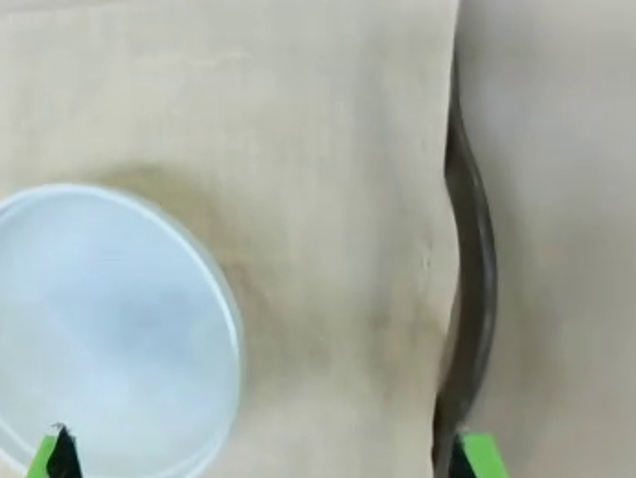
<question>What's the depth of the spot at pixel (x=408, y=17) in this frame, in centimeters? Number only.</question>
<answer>21.5</answer>
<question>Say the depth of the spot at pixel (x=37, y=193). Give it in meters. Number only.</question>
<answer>0.204</answer>
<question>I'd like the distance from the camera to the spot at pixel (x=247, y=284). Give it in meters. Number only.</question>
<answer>0.248</answer>
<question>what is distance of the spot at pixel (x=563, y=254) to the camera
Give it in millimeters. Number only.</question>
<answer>241</answer>
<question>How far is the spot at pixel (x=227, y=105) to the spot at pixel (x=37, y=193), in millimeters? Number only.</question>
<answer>75</answer>
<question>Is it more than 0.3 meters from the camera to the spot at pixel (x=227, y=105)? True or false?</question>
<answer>False.</answer>
